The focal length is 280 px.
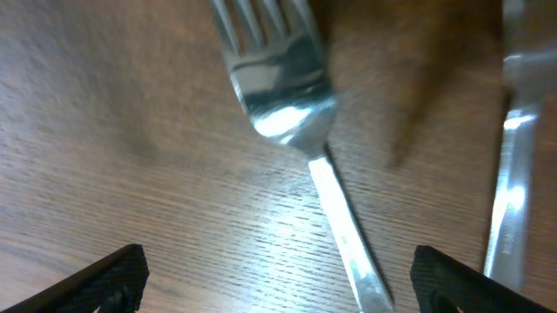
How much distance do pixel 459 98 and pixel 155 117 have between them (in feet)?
0.35

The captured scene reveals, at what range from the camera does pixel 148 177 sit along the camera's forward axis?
0.377 ft

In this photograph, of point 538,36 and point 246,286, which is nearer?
point 538,36

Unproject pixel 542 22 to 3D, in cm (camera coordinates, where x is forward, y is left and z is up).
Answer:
(8.4, -8.0, 4.0)

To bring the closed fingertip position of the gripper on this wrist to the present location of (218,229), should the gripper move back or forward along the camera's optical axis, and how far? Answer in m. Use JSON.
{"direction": "forward", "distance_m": 0.033}

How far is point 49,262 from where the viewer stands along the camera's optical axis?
142 millimetres

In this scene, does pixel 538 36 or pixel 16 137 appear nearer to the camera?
pixel 538 36

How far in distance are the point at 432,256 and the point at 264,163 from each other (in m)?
0.06

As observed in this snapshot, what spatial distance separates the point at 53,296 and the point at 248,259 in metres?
0.09

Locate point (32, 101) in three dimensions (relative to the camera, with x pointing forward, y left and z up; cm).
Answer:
(9.9, 8.7, 1.9)

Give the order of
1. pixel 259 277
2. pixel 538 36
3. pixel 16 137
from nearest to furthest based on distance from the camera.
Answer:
1. pixel 538 36
2. pixel 16 137
3. pixel 259 277

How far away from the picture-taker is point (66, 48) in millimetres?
90

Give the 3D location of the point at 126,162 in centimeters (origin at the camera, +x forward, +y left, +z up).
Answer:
(11.1, 5.9, -0.3)

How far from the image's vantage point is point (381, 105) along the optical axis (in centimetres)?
9.8

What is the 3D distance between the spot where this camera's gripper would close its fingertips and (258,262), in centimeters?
4.8

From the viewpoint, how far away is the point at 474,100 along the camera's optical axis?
0.315ft

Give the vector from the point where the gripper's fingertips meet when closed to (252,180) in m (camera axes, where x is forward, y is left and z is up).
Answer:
(0.019, 0.009, 0.025)

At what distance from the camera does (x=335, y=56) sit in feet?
0.29

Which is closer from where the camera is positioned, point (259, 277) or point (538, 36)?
point (538, 36)

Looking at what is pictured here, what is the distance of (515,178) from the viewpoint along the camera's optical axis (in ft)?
0.36

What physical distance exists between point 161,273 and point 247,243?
0.167 feet

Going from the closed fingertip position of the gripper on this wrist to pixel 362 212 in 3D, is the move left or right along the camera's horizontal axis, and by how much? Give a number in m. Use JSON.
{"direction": "right", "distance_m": 0.037}

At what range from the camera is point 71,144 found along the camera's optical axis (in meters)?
0.11

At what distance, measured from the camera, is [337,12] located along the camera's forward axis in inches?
3.29

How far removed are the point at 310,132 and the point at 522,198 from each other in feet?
0.31

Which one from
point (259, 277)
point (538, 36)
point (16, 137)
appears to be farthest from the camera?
point (259, 277)
